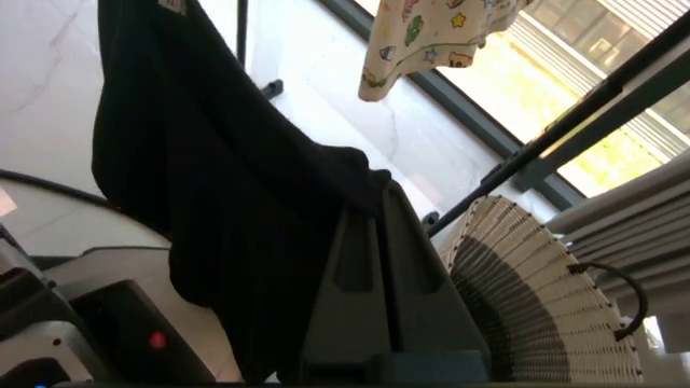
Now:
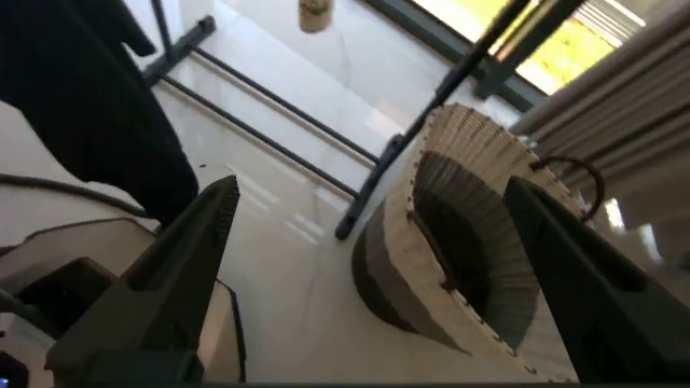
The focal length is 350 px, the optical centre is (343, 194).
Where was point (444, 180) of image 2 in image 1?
[477, 266]
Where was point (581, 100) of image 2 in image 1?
[622, 209]
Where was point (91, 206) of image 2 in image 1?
[141, 231]
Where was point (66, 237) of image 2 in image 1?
[119, 258]
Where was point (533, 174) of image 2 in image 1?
[570, 276]
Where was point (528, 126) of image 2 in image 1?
[565, 226]
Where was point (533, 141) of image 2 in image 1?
[569, 241]
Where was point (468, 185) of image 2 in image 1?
[501, 275]
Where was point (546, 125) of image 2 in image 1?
[582, 228]
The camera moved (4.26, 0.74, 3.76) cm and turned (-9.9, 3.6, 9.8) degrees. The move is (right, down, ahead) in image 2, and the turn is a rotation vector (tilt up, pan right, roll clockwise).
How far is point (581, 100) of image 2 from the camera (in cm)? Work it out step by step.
In image 1: (622, 209)
Lens distortion: small
Corrected for the turn = (622, 209) rotated by (9.9, -3.6, -9.8) degrees = (586, 104)
Disparity in x = 586 - 581 = 5 px, too small to triangulate
Depth ≈ 110.9 cm
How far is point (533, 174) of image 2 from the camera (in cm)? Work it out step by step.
In image 1: (570, 276)
Lens distortion: small
Corrected for the turn = (570, 276) rotated by (9.9, -3.6, -9.8) degrees = (542, 177)
Disparity in x = 542 - 533 = 9 px, too small to triangulate
Depth ≈ 76.6 cm
